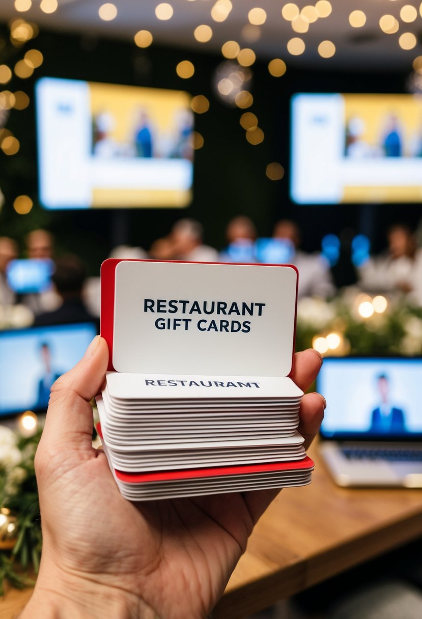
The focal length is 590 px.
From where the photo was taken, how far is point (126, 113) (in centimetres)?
609

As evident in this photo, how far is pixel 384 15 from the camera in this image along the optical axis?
5398 mm

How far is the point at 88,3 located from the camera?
5.12 meters

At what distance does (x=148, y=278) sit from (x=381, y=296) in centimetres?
221

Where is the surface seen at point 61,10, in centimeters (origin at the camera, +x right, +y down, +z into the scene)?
(-135, -271, 530)

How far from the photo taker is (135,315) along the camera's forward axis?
892 millimetres

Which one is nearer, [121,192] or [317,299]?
[317,299]

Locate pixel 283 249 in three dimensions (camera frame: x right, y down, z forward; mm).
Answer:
(737, -610, 5965)

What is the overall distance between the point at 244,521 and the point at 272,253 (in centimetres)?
504

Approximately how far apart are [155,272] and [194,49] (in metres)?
6.64

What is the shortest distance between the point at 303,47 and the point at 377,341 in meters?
5.44

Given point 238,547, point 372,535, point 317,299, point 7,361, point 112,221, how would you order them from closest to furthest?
point 238,547, point 372,535, point 7,361, point 317,299, point 112,221

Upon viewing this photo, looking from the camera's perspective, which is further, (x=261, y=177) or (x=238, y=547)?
(x=261, y=177)

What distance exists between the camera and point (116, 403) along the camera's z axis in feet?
2.63

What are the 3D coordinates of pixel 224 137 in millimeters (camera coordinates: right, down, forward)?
(166, -2159, 7355)

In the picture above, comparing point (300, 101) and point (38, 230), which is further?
point (300, 101)

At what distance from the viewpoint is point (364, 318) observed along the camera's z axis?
251 centimetres

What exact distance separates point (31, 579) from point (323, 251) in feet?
23.5

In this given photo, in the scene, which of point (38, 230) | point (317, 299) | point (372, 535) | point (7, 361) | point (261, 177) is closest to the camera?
point (372, 535)

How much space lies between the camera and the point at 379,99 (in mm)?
6629

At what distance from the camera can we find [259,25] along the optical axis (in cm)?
587

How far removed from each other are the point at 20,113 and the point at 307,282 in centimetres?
328

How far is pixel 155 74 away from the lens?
21.8 ft
